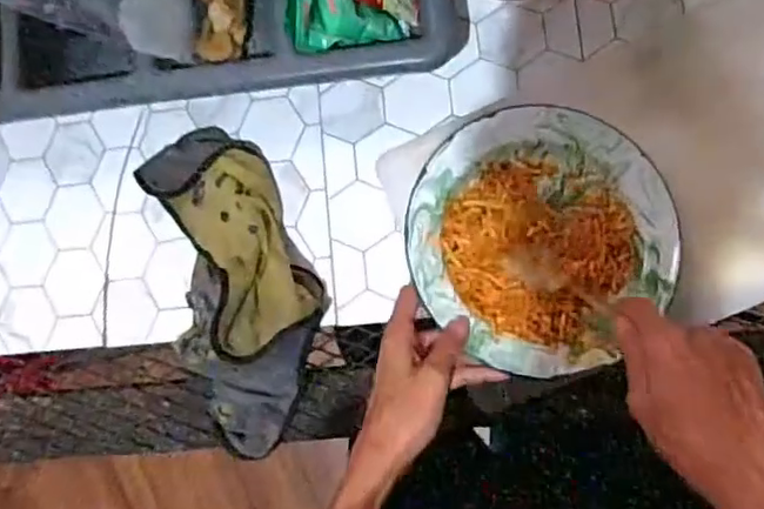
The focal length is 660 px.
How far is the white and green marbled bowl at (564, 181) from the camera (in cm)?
53.8
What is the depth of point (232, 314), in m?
0.545
